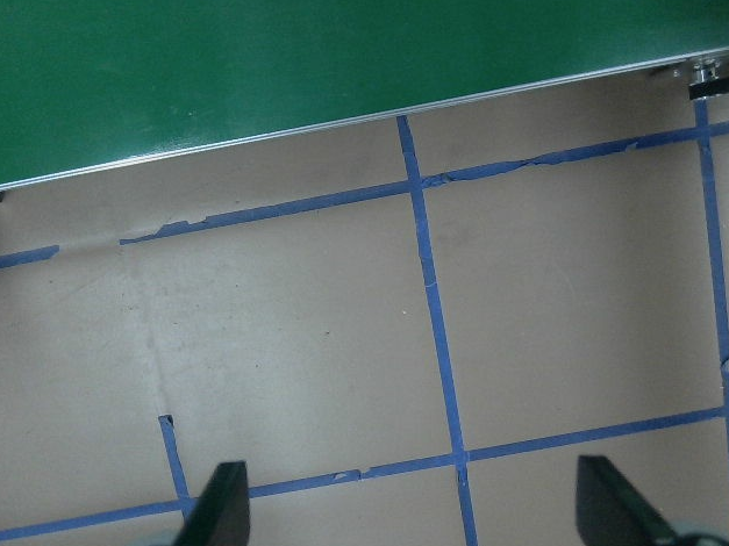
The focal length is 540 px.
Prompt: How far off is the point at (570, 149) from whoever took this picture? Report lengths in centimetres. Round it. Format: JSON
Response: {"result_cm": 44}

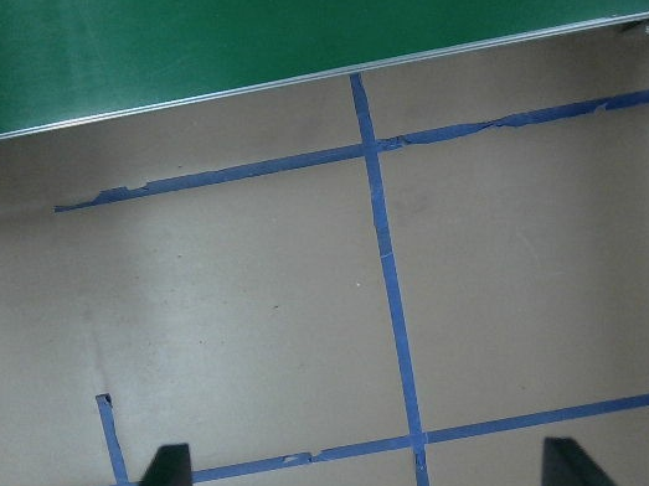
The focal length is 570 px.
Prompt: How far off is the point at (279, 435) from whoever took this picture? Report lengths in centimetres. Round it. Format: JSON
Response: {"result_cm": 47}

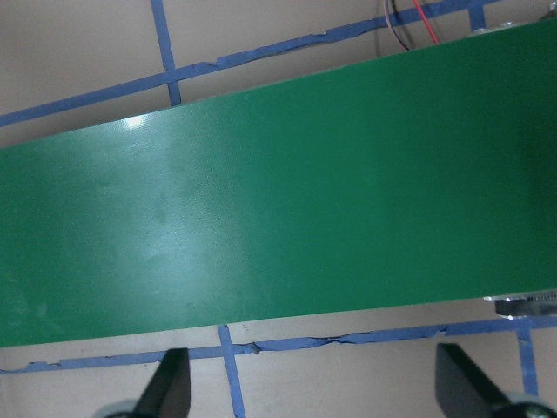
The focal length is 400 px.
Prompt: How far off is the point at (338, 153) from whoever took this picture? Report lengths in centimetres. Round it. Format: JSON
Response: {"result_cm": 25}

